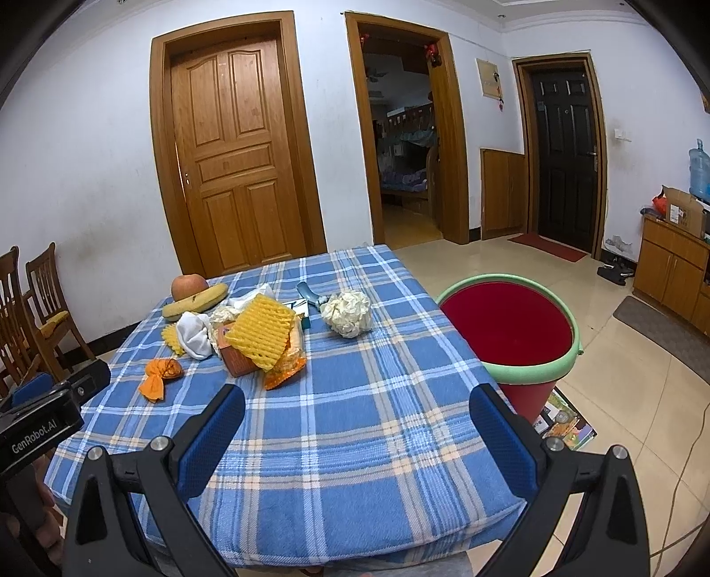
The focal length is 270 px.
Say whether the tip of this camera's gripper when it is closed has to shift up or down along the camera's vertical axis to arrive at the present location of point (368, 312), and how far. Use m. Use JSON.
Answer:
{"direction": "up", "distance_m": 0.032}

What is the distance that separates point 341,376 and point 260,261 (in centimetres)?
181.6

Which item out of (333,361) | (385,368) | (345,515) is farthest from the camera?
(333,361)

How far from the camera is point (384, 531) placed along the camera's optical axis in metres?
0.13

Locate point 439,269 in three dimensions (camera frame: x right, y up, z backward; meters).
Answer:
(0.601, 0.280, -1.874)

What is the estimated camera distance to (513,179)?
85.93 inches

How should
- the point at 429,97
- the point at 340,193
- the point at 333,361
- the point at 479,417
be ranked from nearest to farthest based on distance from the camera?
the point at 479,417 → the point at 333,361 → the point at 340,193 → the point at 429,97

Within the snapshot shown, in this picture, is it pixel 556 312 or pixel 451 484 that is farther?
pixel 556 312

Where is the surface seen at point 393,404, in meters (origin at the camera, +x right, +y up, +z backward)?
(0.033, -0.083, -0.226)

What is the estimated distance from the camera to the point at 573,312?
117.2 cm

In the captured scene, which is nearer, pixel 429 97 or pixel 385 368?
pixel 385 368

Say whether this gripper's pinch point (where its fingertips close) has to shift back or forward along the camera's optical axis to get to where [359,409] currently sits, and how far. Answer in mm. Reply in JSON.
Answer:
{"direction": "forward", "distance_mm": 97}

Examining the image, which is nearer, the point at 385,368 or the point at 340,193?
the point at 385,368

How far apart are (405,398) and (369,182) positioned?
177.6 cm

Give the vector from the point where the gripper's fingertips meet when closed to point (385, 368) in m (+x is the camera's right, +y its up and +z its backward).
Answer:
(0.029, -0.023, -0.138)

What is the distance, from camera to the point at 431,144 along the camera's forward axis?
3.18m

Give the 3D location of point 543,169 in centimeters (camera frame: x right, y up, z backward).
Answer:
(199.0, 147.6, -209.5)

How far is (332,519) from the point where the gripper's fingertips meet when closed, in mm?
105

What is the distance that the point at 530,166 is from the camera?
2119mm

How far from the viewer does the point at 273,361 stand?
246 millimetres

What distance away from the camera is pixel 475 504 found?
13.4 cm

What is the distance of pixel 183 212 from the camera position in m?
1.45

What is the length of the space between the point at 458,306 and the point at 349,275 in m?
0.20

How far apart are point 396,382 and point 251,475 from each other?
0.15 m

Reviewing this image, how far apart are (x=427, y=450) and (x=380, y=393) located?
0.07 m

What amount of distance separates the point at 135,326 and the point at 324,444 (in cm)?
197.2

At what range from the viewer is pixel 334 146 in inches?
60.41
